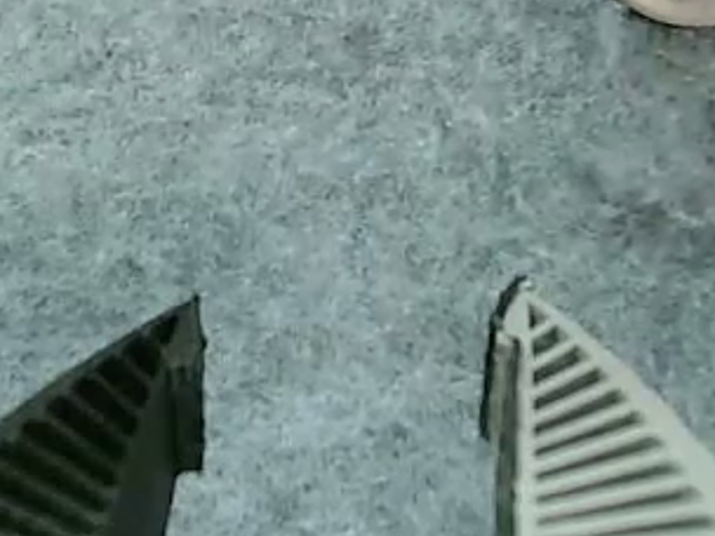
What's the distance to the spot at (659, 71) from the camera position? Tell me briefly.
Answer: Maybe 18.0 cm.
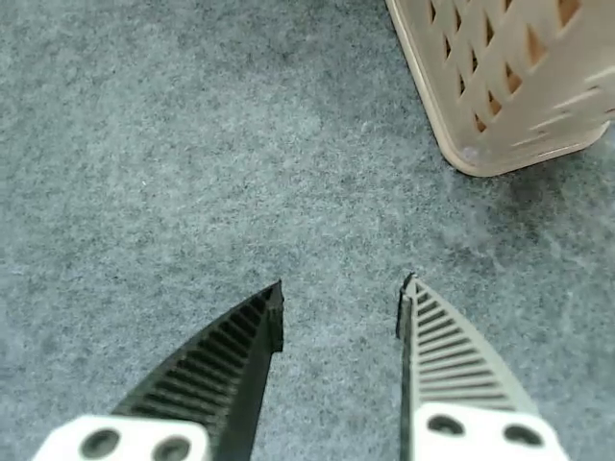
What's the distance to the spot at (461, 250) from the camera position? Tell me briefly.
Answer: Maybe 17.5 cm.
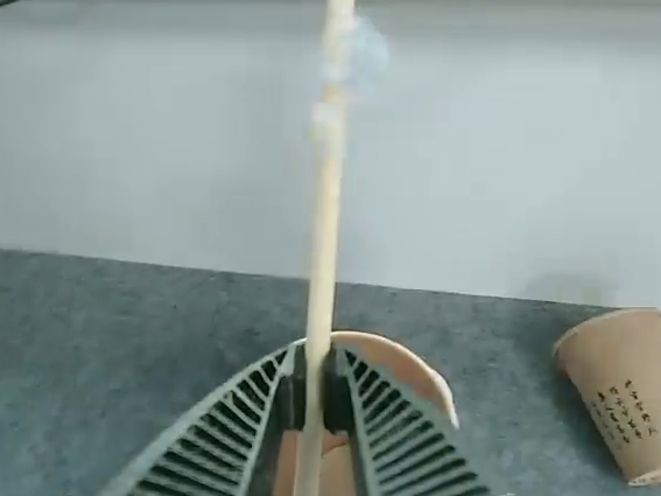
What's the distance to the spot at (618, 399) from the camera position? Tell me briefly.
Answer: Maybe 29.0 cm.
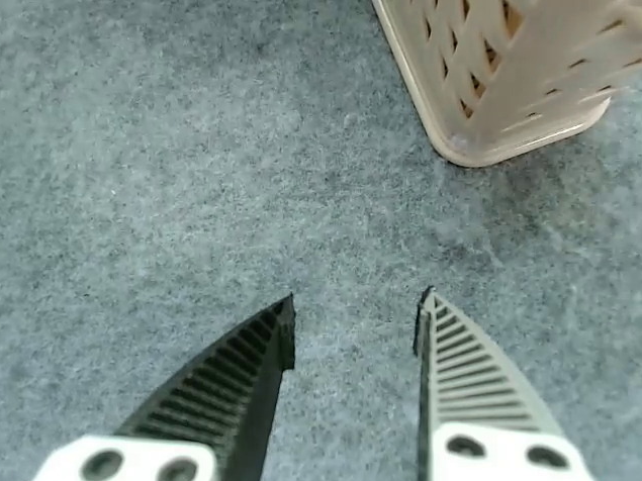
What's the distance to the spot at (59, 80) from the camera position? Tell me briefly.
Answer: Maybe 19.8 cm.
